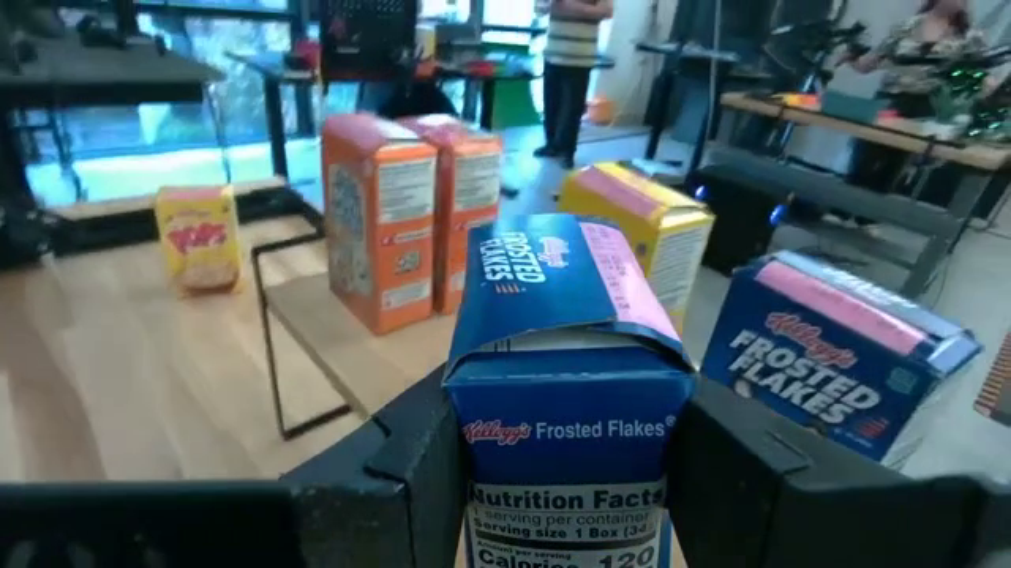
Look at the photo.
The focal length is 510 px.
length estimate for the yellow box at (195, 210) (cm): 12.5
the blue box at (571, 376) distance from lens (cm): 8.1
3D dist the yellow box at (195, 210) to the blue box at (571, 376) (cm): 60.4
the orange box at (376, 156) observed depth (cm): 27.5
